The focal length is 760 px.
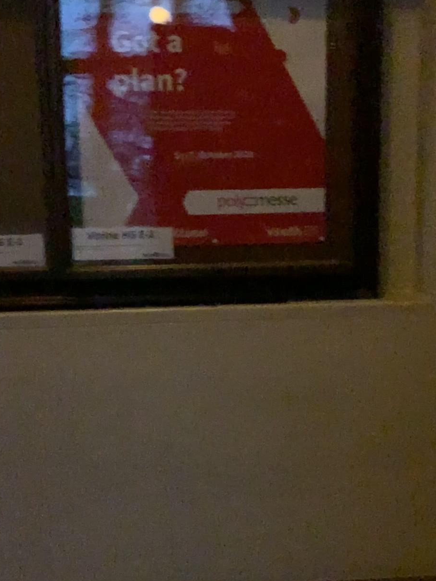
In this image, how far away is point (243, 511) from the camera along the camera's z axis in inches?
78.1

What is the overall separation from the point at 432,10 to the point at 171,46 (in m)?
0.66

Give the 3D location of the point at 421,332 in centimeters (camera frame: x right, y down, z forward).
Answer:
(52, 11, 192)

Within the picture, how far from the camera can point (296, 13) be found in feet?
6.21

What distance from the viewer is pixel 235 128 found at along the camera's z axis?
1.93m

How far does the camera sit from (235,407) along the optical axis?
6.34 feet

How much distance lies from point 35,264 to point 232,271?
484mm

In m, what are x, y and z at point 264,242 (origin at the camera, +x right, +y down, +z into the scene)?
(0.12, -0.12, 1.96)

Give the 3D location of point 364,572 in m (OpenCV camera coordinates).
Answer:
(0.39, 0.75, 2.02)

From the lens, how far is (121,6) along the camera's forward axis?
73.7 inches

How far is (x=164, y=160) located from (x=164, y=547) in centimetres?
100

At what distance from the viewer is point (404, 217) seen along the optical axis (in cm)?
202

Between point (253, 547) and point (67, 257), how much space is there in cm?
90

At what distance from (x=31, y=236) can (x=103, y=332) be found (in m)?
0.31

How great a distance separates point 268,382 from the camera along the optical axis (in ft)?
6.31

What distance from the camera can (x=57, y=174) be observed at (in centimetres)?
192

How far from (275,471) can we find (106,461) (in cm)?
43

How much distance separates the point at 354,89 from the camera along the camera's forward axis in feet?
6.06
